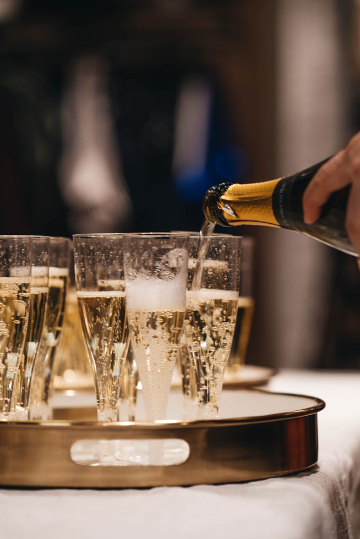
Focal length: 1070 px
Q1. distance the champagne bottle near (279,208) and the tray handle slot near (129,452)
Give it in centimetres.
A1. 22.0 centimetres

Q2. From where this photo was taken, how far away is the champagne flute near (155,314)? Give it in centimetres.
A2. 75.7 centimetres

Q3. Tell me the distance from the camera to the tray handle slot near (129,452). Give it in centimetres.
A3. 82.3 centimetres

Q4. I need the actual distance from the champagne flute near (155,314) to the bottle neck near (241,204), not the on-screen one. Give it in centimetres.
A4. 14.1 centimetres

